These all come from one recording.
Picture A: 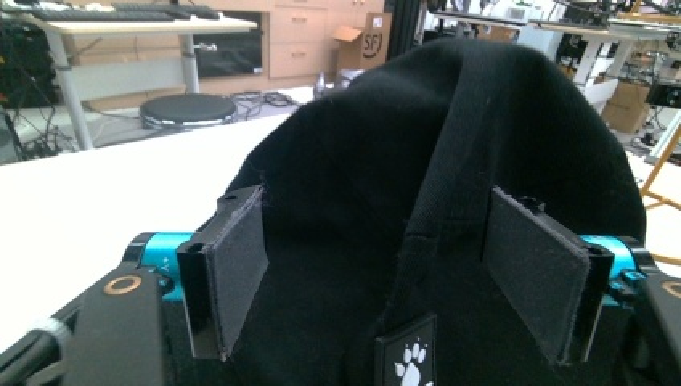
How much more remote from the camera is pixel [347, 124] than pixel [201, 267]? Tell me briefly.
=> The gap is 0.092 metres.
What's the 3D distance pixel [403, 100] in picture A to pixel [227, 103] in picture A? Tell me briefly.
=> 1.255 metres
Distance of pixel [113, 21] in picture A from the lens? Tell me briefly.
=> That's 1.269 metres.
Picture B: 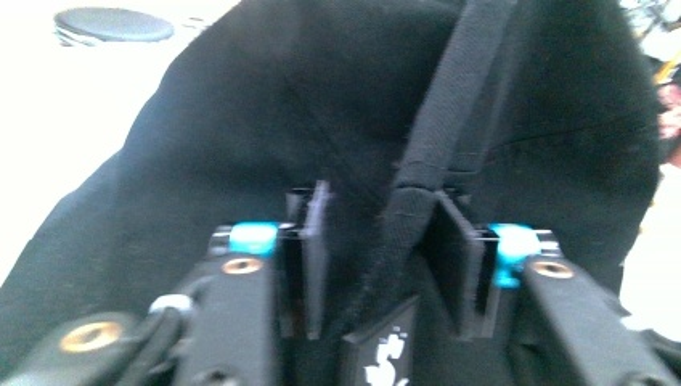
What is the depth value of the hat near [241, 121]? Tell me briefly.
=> I'd estimate 0.135 metres.
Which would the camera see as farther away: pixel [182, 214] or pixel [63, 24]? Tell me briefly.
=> I think pixel [63, 24].
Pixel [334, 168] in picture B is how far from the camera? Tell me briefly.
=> Maybe 0.140 metres.
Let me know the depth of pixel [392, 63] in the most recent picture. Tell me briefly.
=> Roughly 0.128 metres.
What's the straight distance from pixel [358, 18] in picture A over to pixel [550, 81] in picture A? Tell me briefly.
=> Approximately 3.630 metres.
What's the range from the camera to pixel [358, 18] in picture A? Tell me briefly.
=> About 3.379 metres from the camera.
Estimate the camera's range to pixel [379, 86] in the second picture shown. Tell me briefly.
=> 0.130 metres from the camera.
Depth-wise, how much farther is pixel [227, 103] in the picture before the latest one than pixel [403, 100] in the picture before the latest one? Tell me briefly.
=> About 1.136 metres further away.
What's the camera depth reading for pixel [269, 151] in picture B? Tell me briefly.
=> About 0.138 metres.
